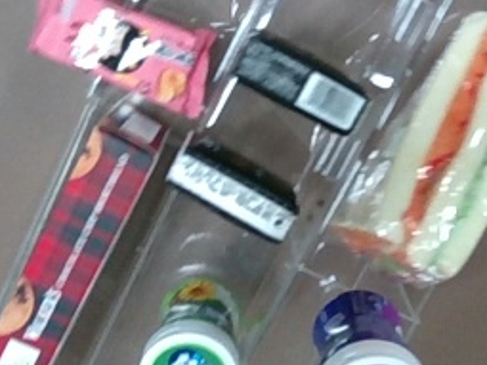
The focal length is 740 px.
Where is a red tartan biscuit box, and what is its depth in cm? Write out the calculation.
Location: (105, 184)
Endpoints: (24, 270), (83, 301)
Apparent size = √((83 − 24)² + (301 − 270)²) = 67 px
Actual size ≈ 4.0 cm
Depth = focal length × actual size / apparent size = 740 × 4.0 / 67 = 44.2 cm
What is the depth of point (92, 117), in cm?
53.2
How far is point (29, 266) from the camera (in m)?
0.44
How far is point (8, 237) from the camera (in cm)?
55.3
